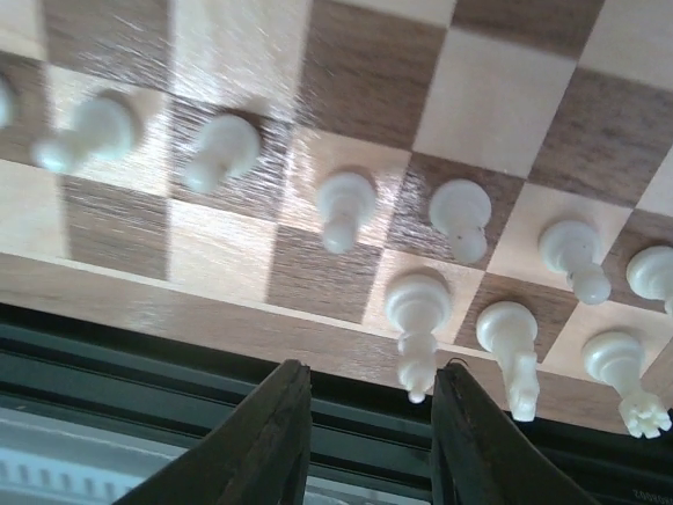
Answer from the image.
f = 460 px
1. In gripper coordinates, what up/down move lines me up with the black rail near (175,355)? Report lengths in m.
0.064 down
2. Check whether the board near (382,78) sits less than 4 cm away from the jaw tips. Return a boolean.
false
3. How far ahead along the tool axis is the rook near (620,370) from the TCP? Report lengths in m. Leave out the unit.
0.032
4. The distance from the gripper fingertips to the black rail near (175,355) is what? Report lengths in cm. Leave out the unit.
13.6
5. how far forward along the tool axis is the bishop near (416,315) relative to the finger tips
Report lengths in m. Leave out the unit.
0.032
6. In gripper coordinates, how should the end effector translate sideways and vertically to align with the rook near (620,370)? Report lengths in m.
0.072 right; 0.024 down
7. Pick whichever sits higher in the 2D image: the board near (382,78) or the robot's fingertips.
the board near (382,78)
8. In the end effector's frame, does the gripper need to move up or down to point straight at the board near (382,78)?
up
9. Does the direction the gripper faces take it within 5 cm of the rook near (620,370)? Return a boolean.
false
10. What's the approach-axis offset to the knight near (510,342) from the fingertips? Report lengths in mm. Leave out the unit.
29
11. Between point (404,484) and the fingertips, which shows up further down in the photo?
point (404,484)
